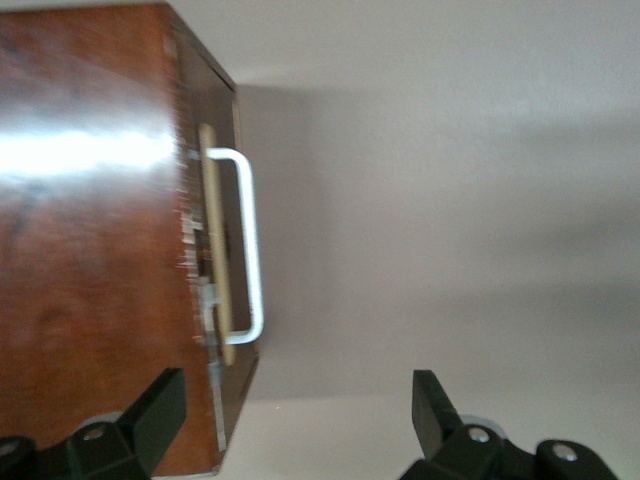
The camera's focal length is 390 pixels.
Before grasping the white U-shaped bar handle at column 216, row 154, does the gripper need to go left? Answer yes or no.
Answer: Yes.
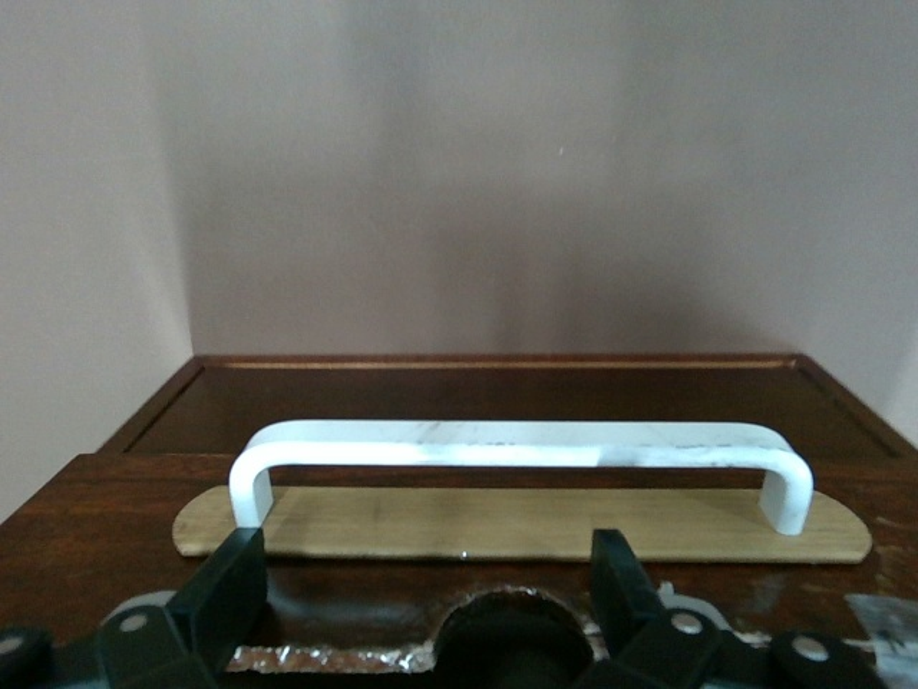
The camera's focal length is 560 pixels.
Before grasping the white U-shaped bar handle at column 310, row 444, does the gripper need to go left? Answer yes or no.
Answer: Yes.
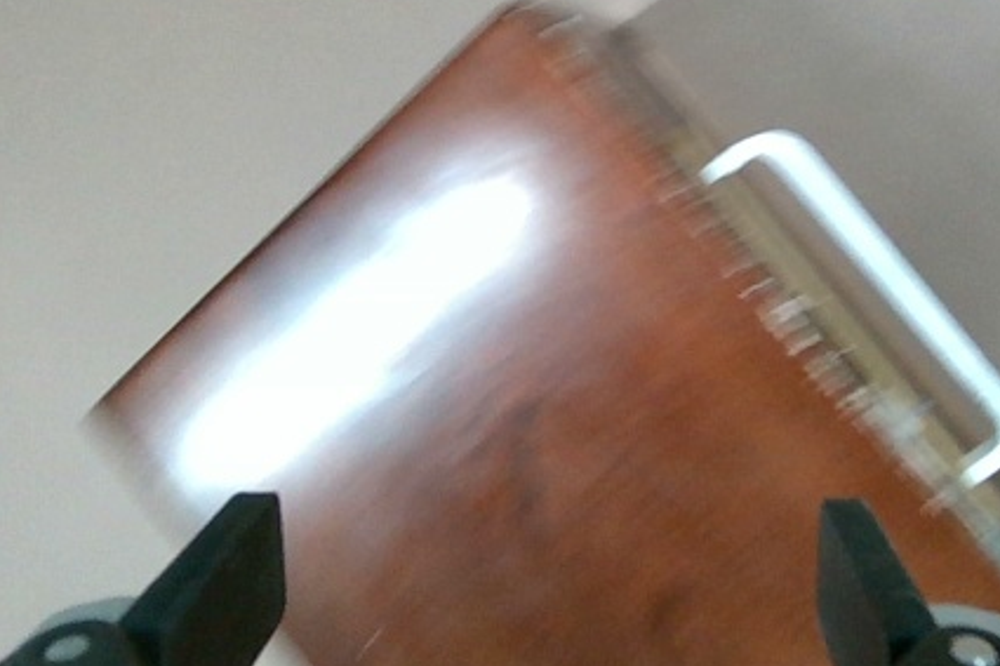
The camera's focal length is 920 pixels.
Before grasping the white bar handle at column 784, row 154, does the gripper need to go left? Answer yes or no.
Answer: No.
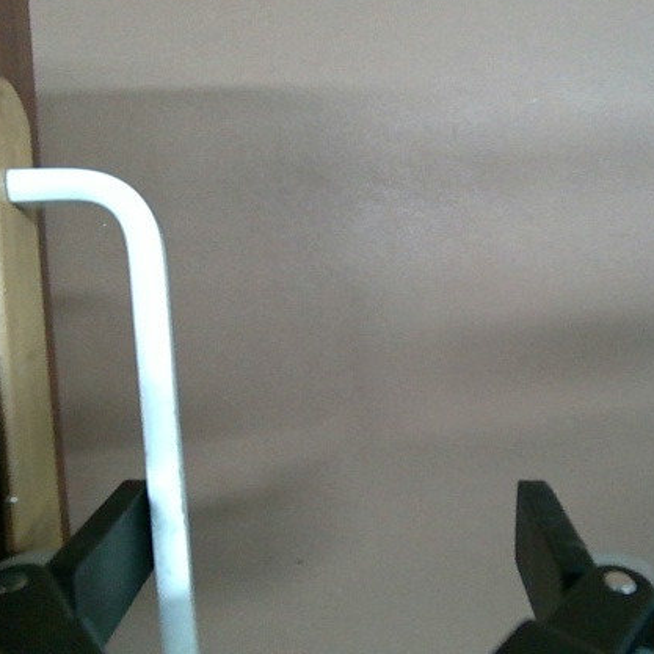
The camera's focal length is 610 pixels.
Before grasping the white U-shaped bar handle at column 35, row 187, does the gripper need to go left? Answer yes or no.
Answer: Yes.
